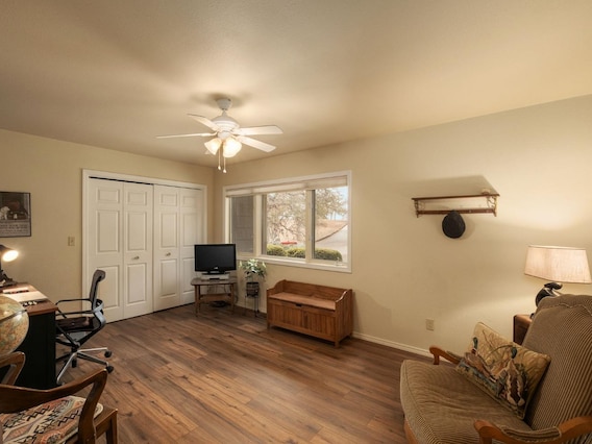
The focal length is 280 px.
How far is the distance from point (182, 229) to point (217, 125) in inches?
122

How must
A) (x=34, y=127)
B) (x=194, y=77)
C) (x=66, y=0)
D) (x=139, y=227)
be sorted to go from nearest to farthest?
(x=66, y=0)
(x=194, y=77)
(x=34, y=127)
(x=139, y=227)

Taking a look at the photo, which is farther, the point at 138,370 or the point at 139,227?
the point at 139,227

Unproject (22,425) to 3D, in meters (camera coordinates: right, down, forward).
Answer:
(-1.22, 0.91, 1.23)

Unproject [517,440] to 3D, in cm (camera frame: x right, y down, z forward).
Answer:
(94, 93, 121)

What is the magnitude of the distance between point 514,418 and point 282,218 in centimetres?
351

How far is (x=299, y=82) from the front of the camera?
2.13 m

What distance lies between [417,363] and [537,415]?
0.69 meters

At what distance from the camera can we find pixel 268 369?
9.14 feet

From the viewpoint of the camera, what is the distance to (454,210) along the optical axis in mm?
2917

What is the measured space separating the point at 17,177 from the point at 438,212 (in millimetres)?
4839

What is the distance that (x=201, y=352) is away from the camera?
313 cm

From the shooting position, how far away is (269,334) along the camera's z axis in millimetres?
3704

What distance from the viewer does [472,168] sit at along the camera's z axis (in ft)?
9.35

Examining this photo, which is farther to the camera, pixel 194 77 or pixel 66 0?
pixel 194 77

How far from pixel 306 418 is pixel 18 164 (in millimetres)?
4171

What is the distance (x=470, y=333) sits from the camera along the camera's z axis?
2.84m

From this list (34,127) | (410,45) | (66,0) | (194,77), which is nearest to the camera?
(66,0)

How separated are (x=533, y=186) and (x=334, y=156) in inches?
83.6

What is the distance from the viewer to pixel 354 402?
7.45 feet

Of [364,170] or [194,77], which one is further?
[364,170]

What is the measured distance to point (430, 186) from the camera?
10.1 feet

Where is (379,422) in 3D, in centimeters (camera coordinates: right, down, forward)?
(61, 146, 204)
